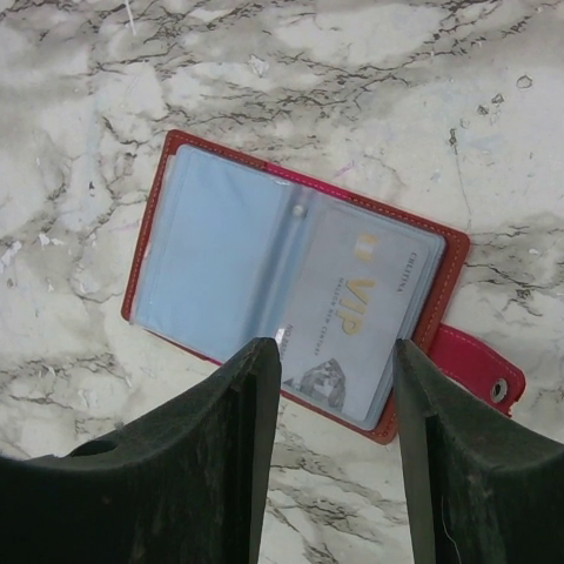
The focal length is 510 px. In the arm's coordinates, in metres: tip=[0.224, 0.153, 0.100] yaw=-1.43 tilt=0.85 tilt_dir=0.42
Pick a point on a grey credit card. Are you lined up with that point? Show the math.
Grey credit card: pixel (368, 257)
Where the gripper would land if lowered straight down: (393, 316)
Gap right in the picture ≈ -0.012 m
Gap up in the picture ≈ 0.025 m
Picture right, in the arm's axes = (cos(yaw), sin(yaw)) = (cos(-1.43), sin(-1.43)) = (0.140, -0.990)
Picture up, in the arm's axes = (-sin(yaw), cos(yaw)) = (0.990, 0.140)
Move = gap right × picture right + gap up × picture up = -0.012 × (0.140, -0.990) + 0.025 × (0.990, 0.140) = (0.023, 0.015) m
New position = tip + move = (0.224, 0.153) + (0.023, 0.015) = (0.247, 0.168) m
Distance to move = √(0.023² + 0.015²) = 0.027 m
Lined up (within 0.02 m)? 0.027 ≥ 0.02, so no
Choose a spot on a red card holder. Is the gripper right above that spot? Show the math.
Red card holder: pixel (461, 355)
Where the gripper would land if lowered straight down: (393, 316)
Gap right in the picture ≈ 0.028 m
Gap up in the picture ≈ -0.018 m
Picture right, in the arm's axes = (cos(yaw), sin(yaw)) = (cos(-1.43), sin(-1.43)) = (0.140, -0.990)
Picture up, in the arm's axes = (-sin(yaw), cos(yaw)) = (0.990, 0.140)
Move = gap right × picture right + gap up × picture up = 0.028 × (0.140, -0.990) + (-0.018) × (0.990, 0.140) = (-0.014, -0.030) m
New position = tip + move = (0.224, 0.153) + (-0.014, -0.030) = (0.210, 0.123) m
Distance to move = √((-0.014)² + (-0.030)²) = 0.033 m
Lined up (within 0.02 m)? 0.033 ≥ 0.02, so no
